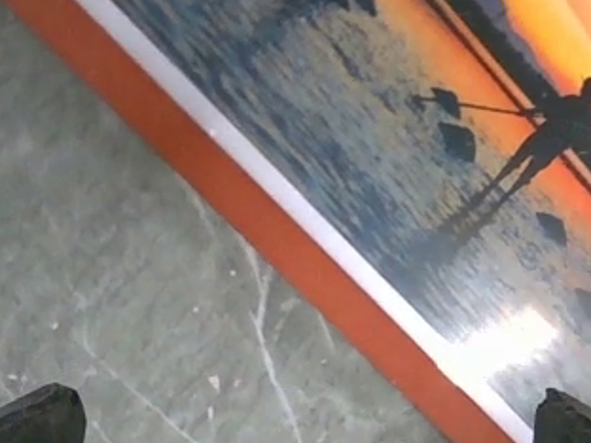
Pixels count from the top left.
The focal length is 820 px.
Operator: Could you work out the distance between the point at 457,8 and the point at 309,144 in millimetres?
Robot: 99 millimeters.
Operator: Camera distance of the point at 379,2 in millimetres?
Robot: 388 millimeters.
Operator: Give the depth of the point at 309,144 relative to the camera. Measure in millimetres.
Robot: 376 millimeters.
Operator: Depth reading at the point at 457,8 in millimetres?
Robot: 397 millimeters.
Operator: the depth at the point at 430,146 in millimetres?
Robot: 391 millimeters.
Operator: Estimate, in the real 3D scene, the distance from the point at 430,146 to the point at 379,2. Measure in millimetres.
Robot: 70 millimeters.
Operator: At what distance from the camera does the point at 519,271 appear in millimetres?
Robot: 398 millimeters.
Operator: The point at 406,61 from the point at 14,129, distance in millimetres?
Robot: 177 millimeters.
